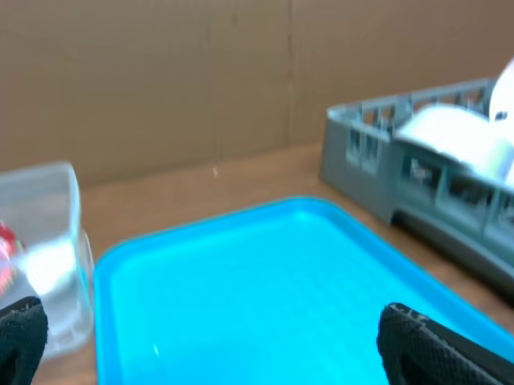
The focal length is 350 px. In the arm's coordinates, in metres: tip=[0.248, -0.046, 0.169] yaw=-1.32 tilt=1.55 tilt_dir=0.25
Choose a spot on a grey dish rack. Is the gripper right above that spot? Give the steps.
Grey dish rack: pixel (487, 220)
Going straight down, the gripper lands: below the picture
Offset right in the picture ≈ 0.244 m
Offset up in the picture ≈ 0.199 m
Picture right, in the arm's axes = (cos(yaw), sin(yaw)) = (cos(-1.32), sin(-1.32)) = (0.248, -0.969)
Picture up, in the arm's axes = (-sin(yaw), cos(yaw)) = (0.969, 0.248)
Move = offset right × picture right + offset up × picture up = 0.244 × (0.248, -0.969) + 0.199 × (0.969, 0.248) = (0.253, -0.187) m
Goal = tip + move = (0.248, -0.046) + (0.253, -0.187) = (0.501, -0.233) m
Length of the move = √(0.253² + (-0.187)²) = 0.315 m
Lined up (within 0.02 m)? 0.315 ≥ 0.02, so no
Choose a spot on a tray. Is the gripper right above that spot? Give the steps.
Tray: pixel (242, 297)
Going straight down, the gripper lands: below the picture
Offset right in the picture ≈ 0.016 m
Offset up in the picture ≈ 0.188 m
Picture right, in the arm's axes = (cos(yaw), sin(yaw)) = (cos(-1.32), sin(-1.32)) = (0.248, -0.969)
Picture up, in the arm's axes = (-sin(yaw), cos(yaw)) = (0.969, 0.248)
Move = offset right × picture right + offset up × picture up = 0.016 × (0.248, -0.969) + 0.188 × (0.969, 0.248) = (0.186, 0.031) m
Goal = tip + move = (0.248, -0.046) + (0.186, 0.031) = (0.434, -0.015) m
Length of the move = √(0.186² + 0.031²) = 0.189 m
Lined up (within 0.02 m)? 0.189 ≥ 0.02, so no
